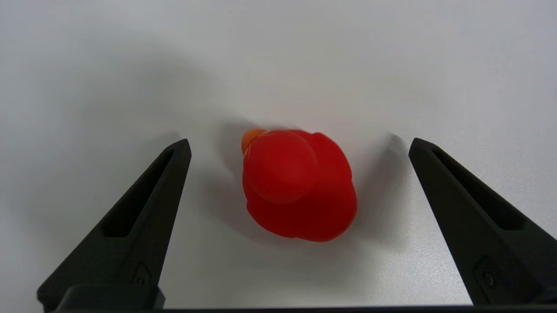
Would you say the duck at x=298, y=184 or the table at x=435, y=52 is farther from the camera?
table
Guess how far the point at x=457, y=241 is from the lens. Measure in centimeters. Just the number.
8.9
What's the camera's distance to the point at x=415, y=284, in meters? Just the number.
0.128
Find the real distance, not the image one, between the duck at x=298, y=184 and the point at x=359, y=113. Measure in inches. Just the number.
2.4
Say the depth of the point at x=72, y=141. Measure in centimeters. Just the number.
14.5
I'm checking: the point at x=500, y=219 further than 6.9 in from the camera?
no
